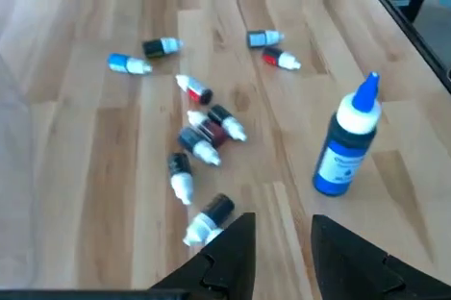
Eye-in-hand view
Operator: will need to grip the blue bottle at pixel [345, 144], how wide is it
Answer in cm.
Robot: 3.2
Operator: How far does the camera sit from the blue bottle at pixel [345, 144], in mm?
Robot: 226
